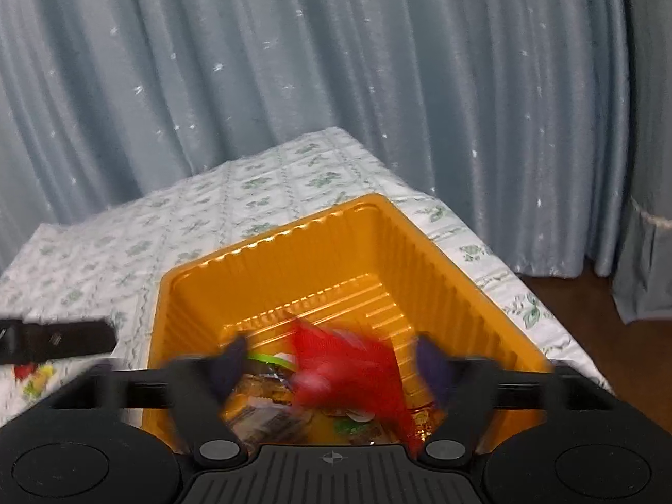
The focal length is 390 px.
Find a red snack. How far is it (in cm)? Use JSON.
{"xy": [346, 370], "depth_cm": 12.4}
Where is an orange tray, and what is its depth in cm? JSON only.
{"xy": [357, 265], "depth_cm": 35.2}
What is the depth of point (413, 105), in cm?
88.0
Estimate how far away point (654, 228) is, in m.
0.818
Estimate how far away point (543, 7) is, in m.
0.781
